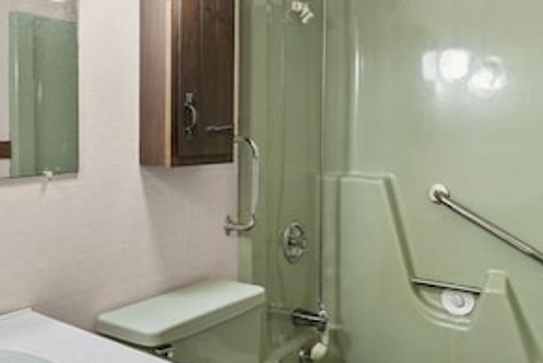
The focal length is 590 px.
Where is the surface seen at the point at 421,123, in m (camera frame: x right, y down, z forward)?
(0.62, -0.25, 2.60)

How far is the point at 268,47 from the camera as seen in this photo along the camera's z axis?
2.22 m

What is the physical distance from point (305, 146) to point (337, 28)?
0.59m

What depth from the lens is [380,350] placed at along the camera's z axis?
2.56m

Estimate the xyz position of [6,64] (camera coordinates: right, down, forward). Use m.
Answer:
(-0.64, -0.28, 1.32)

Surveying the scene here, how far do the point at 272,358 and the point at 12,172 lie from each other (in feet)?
4.16

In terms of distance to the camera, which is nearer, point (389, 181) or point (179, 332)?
point (179, 332)

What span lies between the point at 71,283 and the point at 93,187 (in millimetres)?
263

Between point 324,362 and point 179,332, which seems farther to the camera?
point 324,362

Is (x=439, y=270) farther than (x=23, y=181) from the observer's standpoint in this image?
Yes

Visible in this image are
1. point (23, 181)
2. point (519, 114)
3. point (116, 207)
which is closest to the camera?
point (23, 181)

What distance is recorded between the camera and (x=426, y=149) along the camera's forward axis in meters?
2.60

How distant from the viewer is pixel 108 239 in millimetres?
1626

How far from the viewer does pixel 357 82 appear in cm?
273

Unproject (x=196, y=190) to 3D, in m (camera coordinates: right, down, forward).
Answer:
(-0.26, 0.03, 1.96)

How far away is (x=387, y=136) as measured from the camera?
2.67 meters

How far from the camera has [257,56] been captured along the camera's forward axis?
2.15 metres

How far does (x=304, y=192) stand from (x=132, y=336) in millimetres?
1195

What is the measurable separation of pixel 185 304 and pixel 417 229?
4.13 feet

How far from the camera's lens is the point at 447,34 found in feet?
8.30

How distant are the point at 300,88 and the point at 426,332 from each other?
108 cm

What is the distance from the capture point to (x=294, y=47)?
2.41 metres

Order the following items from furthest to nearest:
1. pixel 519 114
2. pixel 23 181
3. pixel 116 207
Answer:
pixel 519 114, pixel 116 207, pixel 23 181
